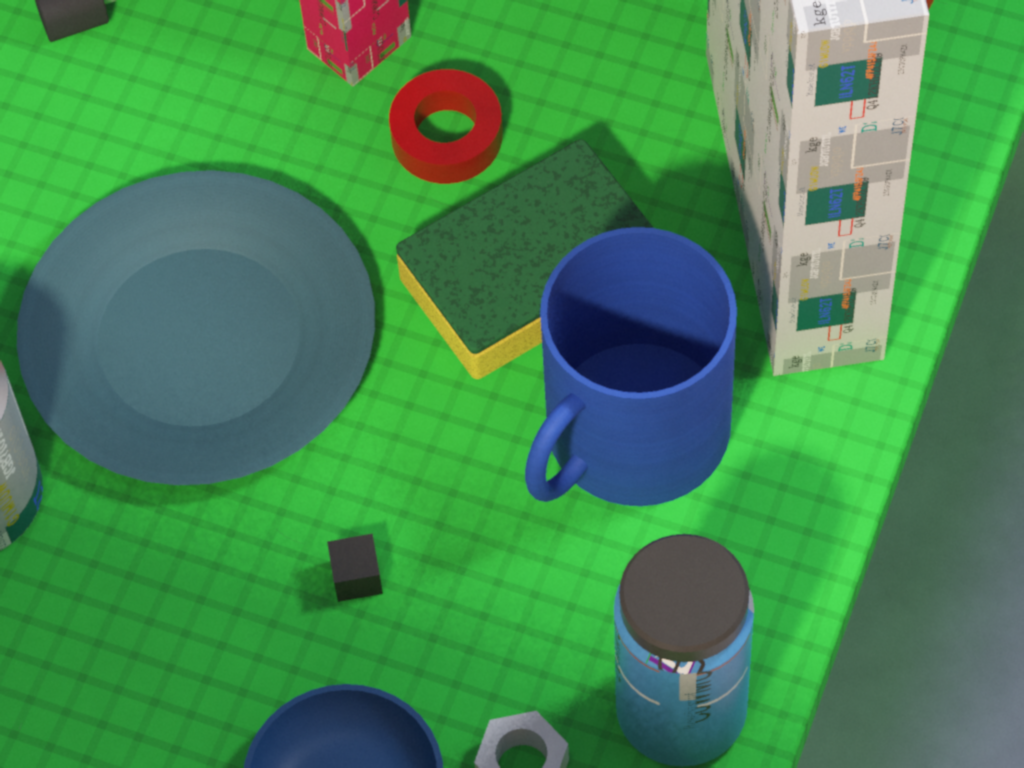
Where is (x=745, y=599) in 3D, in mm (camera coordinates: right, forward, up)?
(102, 1470, -94)

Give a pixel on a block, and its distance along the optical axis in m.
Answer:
[355,567], 1.609 m

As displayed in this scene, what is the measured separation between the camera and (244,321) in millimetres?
1695

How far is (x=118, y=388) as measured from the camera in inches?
66.13

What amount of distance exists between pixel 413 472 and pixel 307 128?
0.687 ft

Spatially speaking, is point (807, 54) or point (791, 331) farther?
point (791, 331)

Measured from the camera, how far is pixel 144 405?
1675 millimetres

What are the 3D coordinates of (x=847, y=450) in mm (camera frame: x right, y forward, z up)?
(165, 1654, -33)

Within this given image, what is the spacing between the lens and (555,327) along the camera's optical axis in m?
1.611

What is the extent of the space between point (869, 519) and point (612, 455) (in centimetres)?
13.5

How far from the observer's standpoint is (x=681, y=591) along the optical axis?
147.2cm

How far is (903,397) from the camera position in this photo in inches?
65.60

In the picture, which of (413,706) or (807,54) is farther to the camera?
(413,706)

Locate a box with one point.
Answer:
(819, 162)

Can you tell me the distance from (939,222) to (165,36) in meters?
0.420

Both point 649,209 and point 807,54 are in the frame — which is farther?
point 649,209

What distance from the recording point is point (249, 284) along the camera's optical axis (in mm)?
1705

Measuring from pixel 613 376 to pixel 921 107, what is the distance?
226 mm

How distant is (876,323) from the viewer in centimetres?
164.1
